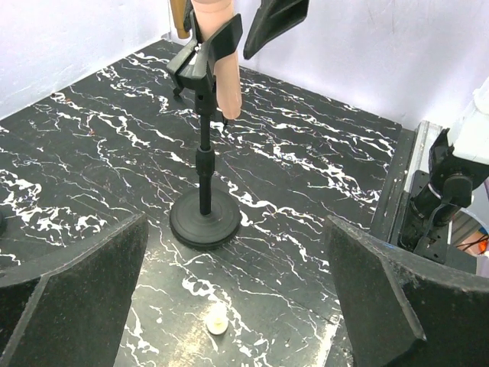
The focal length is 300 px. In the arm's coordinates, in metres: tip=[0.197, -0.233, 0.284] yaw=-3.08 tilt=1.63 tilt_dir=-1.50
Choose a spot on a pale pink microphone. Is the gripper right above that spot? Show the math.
Pale pink microphone: pixel (212, 13)
Spot straight below the gripper: (215, 359)
Offset right in the picture ≈ -0.026 m
Offset up in the picture ≈ 0.194 m
Picture right, in the arm's axes = (cos(yaw), sin(yaw)) = (cos(-3.08), sin(-3.08)) = (-0.998, -0.062)
Picture up, in the arm's axes = (-sin(yaw), cos(yaw)) = (0.062, -0.998)
Move = offset right × picture right + offset up × picture up = -0.026 × (-0.998, -0.062) + 0.194 × (0.062, -0.998) = (0.038, -0.192) m
New position = tip + move = (0.197, -0.233) + (0.038, -0.192) = (0.235, -0.425) m
Distance to move = √(0.038² + (-0.192)²) = 0.196 m
Lined up (within 0.02 m)? 0.196 ≥ 0.02, so no
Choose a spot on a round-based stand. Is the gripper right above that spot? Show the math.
Round-based stand: pixel (201, 232)
Spot straight below the gripper: (215, 359)
Offset right in the picture ≈ -0.030 m
Offset up in the picture ≈ 0.159 m
Picture right, in the arm's axes = (cos(yaw), sin(yaw)) = (cos(-3.08), sin(-3.08)) = (-0.998, -0.062)
Picture up, in the arm's axes = (-sin(yaw), cos(yaw)) = (0.062, -0.998)
Move = offset right × picture right + offset up × picture up = -0.030 × (-0.998, -0.062) + 0.159 × (0.062, -0.998) = (0.040, -0.157) m
New position = tip + move = (0.197, -0.233) + (0.040, -0.157) = (0.237, -0.390) m
Distance to move = √(0.040² + (-0.157)²) = 0.162 m
Lined up (within 0.02 m)? 0.162 ≥ 0.02, so no
